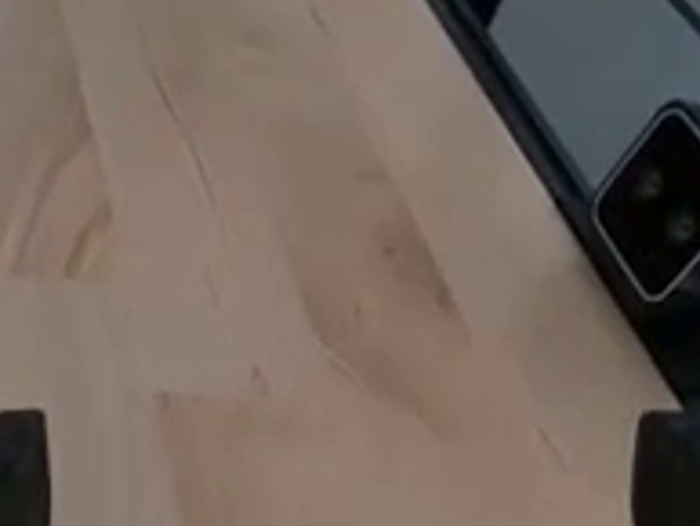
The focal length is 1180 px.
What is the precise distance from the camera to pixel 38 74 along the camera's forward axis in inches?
12.91

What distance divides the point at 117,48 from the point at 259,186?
0.068m

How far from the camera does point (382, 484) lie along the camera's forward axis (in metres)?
0.262

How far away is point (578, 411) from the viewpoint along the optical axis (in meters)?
0.307

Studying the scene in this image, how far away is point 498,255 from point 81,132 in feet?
0.408

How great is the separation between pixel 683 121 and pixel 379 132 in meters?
0.093

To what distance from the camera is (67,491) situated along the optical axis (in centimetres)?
22.9

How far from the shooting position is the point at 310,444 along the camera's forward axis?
0.263 meters

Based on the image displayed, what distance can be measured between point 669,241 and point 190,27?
0.163 meters

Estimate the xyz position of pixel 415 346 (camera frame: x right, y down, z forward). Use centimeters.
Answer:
(1.6, 2.1, 30.2)

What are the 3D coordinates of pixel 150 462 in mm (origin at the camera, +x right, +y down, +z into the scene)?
(-42, 41, 242)

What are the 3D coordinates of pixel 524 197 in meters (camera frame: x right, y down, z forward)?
(0.053, -0.021, 0.376)

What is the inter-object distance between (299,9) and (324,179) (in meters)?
0.099

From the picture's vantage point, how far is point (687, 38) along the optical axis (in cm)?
273.9

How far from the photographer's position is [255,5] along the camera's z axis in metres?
0.407

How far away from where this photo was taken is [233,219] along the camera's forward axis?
313mm

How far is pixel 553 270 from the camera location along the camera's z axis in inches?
13.85

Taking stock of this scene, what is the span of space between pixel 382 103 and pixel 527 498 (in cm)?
15.8
